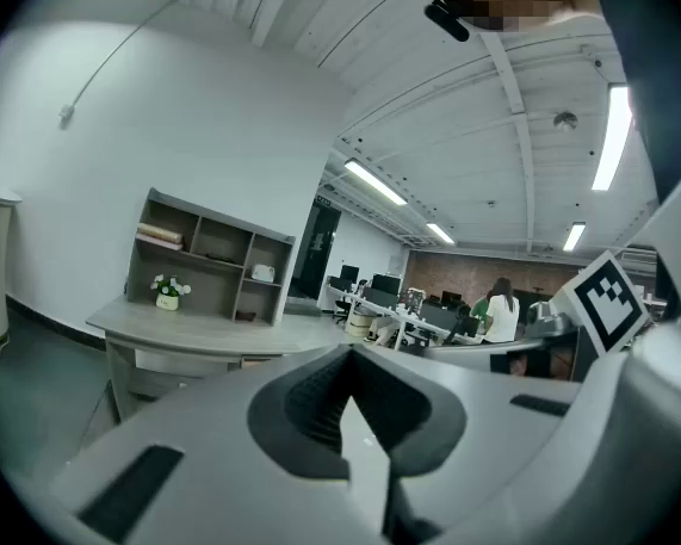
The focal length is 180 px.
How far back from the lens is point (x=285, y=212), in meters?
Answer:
1.18
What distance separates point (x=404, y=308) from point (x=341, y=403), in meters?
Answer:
2.90
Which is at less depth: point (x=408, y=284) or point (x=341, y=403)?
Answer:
point (x=341, y=403)
